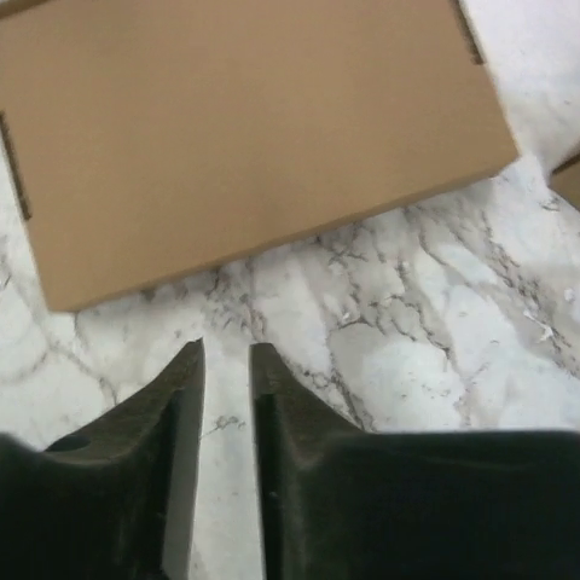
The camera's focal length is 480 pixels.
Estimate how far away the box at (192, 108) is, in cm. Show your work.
Physical size ≈ 19.6 cm
Opposite edges: (10, 165), (466, 23)
Size in pixels = √((466 - 10)² + (165 - 23)²) = 478 px
Distance from the camera = focal length × physical size / size in pixels = 480 × 19.6 / 478 = 19.7 cm
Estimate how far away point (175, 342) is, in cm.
22.4
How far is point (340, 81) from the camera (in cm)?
19.0
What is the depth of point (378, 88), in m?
0.189
